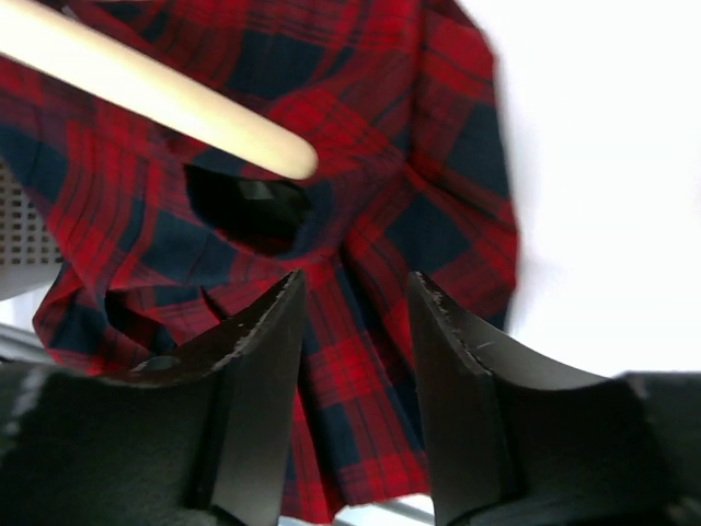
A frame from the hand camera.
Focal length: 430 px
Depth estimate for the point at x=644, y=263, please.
It's about 21.4 cm away.
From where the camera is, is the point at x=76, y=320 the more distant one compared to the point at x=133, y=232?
yes
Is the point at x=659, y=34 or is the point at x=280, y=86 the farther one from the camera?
The point at x=280, y=86.
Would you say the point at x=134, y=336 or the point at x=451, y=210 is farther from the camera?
The point at x=134, y=336 is more distant.
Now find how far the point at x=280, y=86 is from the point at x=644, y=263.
Just about 24.1 cm.
